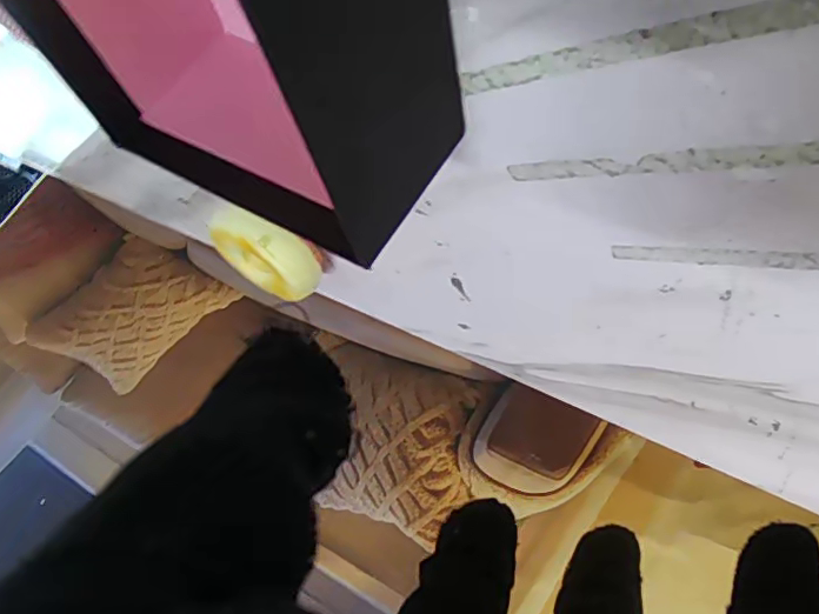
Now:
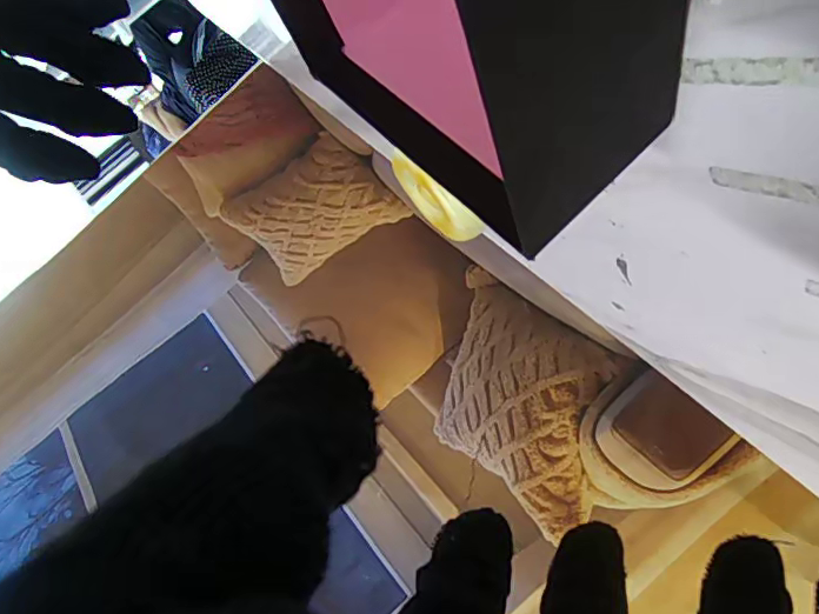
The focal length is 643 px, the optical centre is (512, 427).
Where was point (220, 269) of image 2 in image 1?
[39, 395]
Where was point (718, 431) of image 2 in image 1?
[585, 422]
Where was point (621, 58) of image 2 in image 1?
[406, 72]
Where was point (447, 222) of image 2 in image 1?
[281, 283]
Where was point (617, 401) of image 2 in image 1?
[487, 423]
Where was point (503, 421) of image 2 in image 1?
[381, 470]
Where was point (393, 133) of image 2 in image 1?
[213, 184]
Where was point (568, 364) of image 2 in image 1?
[432, 400]
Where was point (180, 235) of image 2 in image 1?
out of view
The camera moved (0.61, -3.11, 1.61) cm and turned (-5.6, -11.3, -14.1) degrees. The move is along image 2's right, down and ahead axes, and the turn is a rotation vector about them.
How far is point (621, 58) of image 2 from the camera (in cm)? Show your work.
Same point in image 1: (406, 72)
Lens distortion: small
Corrected for the turn = (406, 72) rotated by (5.6, 11.3, 14.1) degrees = (633, -15)
Parallax in y = -15 − 58 = -73 px
Pixels from centre = -15 − 427 = -442 px
Depth = (focal length × move down − pixels from centre × move ahead) / parallax = (643 × (-3.11) − (-442) × 1.61) / (-73) = (-1999.73 − (-711.62)) / (-73) = -1288.11 / (-73) = 17.6 cm
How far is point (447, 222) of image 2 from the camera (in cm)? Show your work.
Same point in image 1: (281, 283)
Lens distortion: small
Corrected for the turn = (281, 283) rotated by (5.6, 11.3, 14.1) degrees = (459, 187)
Parallax in y = 187 − 222 = -35 px
Pixels from centre = 187 − 427 = -240 px
Depth = (focal length × move down − pixels from centre × move ahead) / parallax = (643 × (-3.11) − (-240) × 1.61) / (-35) = (-1999.73 − (-386.4)) / (-35) = -1613.33 / (-35) = 46.1 cm
